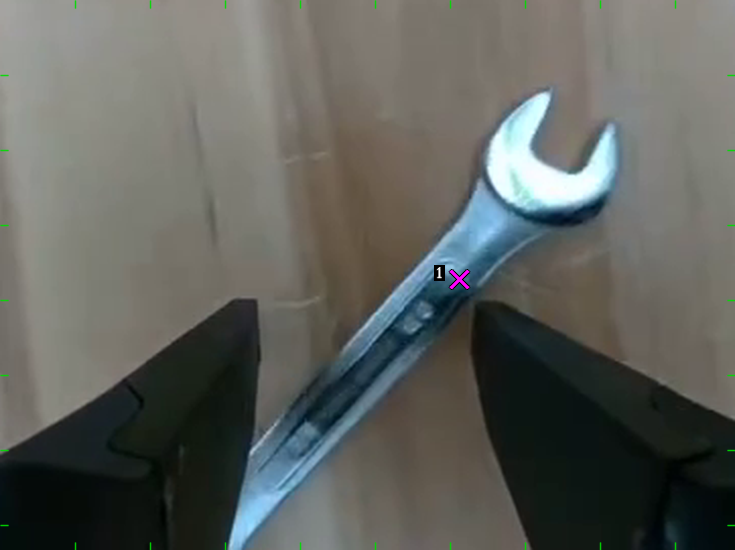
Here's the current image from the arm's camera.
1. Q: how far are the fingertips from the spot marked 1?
0.6 inches
